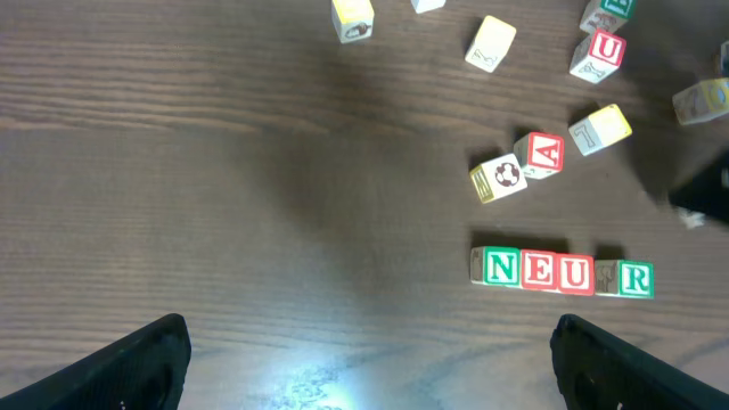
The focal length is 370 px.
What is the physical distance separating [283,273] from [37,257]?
196 millimetres

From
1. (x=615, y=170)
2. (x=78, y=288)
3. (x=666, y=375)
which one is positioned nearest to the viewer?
(x=666, y=375)

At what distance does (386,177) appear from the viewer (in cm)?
32.4

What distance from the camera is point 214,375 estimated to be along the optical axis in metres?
0.29

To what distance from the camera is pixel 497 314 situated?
1.017 feet

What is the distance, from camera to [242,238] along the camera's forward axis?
1.006 feet

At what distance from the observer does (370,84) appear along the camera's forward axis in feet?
1.11

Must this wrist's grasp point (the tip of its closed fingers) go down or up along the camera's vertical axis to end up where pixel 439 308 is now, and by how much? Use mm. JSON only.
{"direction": "down", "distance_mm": 52}

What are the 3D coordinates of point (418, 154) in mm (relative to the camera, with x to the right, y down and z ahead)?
(46, -45, 329)

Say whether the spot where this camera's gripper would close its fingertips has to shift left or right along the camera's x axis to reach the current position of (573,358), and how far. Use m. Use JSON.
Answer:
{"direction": "right", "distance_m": 0.048}

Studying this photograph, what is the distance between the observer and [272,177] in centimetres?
31.7

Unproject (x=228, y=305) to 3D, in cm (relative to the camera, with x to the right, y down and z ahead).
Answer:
(-11.2, 8.1, 29.7)

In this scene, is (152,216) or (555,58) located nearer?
(152,216)

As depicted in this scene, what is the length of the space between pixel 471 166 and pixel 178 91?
0.878 ft

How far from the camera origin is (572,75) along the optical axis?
1.160 feet

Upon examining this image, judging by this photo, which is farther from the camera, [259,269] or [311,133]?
[311,133]

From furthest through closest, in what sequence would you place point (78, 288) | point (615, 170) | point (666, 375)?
point (615, 170), point (78, 288), point (666, 375)

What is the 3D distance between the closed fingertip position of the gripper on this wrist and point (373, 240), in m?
0.22

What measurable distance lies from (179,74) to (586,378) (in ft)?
1.19

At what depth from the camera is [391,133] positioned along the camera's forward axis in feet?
1.09

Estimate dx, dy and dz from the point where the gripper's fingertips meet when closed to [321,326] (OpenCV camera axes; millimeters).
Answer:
(-36, 64, 204)

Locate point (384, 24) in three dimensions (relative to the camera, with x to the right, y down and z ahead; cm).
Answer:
(1.7, -17.1, 34.9)

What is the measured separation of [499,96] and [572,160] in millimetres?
89

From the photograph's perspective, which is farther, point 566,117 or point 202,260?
point 566,117

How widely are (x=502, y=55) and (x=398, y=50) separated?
3.69 inches

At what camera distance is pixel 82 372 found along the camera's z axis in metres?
0.07

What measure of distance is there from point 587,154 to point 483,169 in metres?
0.12
